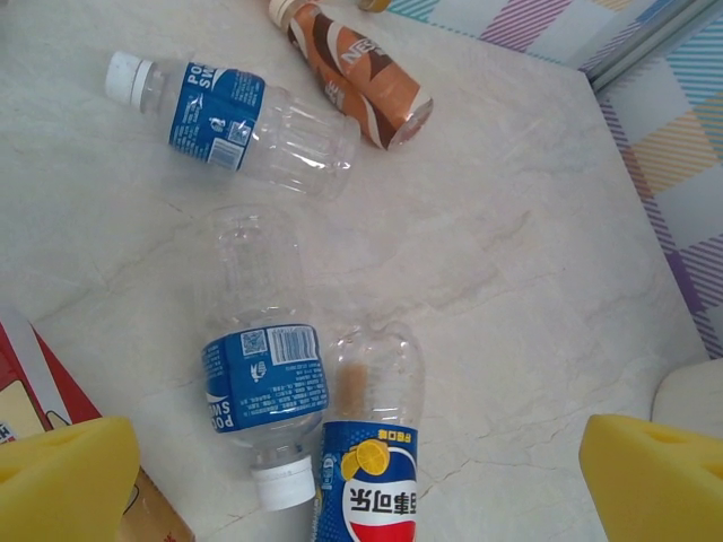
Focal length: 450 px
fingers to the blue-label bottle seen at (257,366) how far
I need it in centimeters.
about 13.5 centimetres

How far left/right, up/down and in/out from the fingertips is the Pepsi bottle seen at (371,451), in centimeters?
0.8 centimetres right, then 11.3 centimetres down, then 9.9 centimetres forward

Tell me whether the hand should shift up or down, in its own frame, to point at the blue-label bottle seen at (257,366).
down

